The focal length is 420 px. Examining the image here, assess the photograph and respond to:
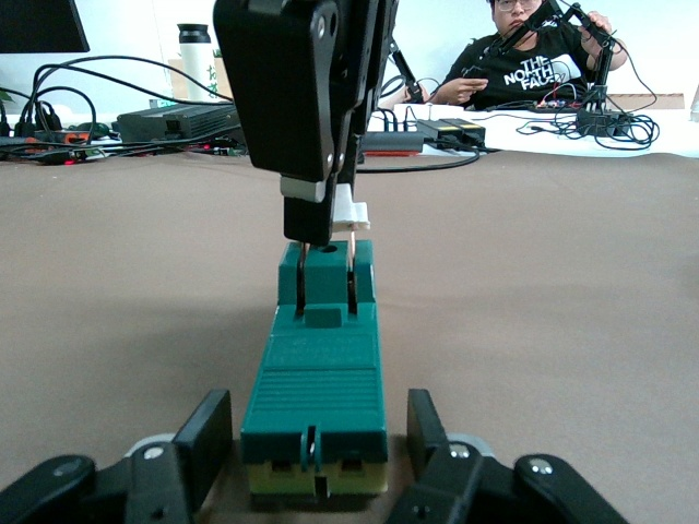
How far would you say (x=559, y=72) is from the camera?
4.510 feet

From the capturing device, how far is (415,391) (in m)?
0.150

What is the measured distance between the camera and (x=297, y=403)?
0.438 feet

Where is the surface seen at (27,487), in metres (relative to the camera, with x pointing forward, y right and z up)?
(0.096, -0.074, -0.050)

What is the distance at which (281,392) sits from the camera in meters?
0.138

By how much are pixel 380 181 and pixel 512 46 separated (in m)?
1.236

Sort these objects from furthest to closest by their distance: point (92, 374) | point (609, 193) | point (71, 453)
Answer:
point (609, 193) → point (92, 374) → point (71, 453)

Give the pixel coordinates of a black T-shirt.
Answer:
(532, 74)

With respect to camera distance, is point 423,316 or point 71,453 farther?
point 423,316

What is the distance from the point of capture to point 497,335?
213 mm

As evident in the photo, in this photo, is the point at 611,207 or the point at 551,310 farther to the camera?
the point at 611,207

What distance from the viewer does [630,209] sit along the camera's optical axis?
0.387 m

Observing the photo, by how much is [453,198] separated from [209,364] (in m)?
0.309

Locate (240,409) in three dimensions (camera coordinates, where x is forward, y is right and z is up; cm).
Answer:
(17.1, -4.5, -5.8)

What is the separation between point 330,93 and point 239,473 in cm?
13.3

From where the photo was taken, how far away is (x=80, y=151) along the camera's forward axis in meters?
0.614

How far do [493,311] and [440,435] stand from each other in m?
0.125

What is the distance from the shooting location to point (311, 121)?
0.427 feet
